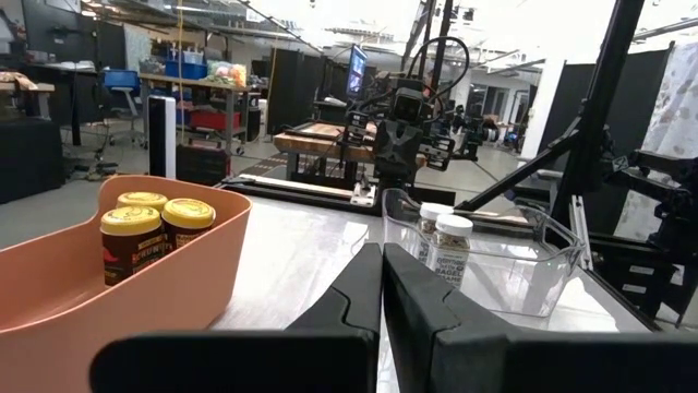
1. From the camera, how far is pixel (244, 97)? Roughly is fine.
Depth: 16 feet.
2. Say which is more distant from the camera: pixel (58, 164) or pixel (486, 87).
Looks like pixel (486, 87).
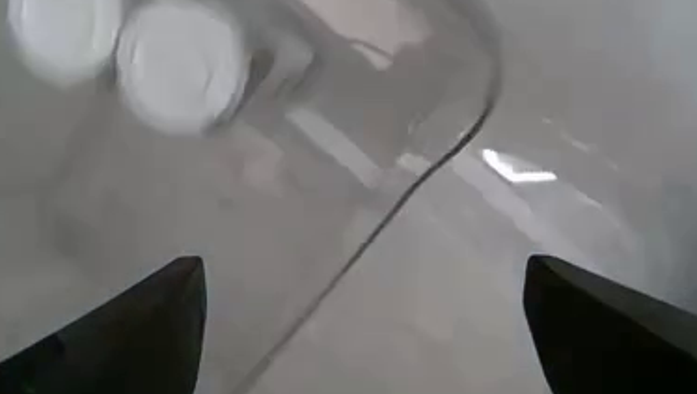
3. From the camera, how far is pixel (651, 232)? Roughly is fine.
Depth: 1 foot.
4. Say which is more distant from the camera: pixel (349, 391) or pixel (358, 83).
Looks like pixel (349, 391).
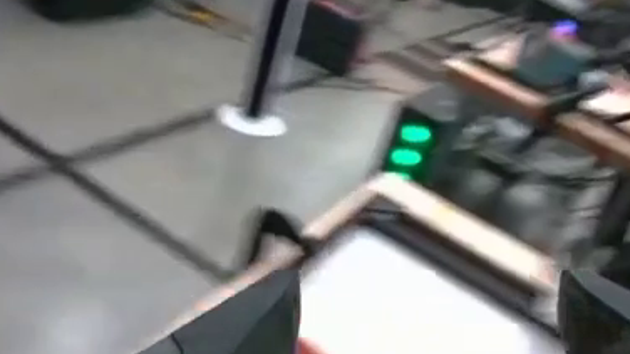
5. From the camera, how far is pixel (542, 42)? Roughly is fine.
Depth: 5 feet.
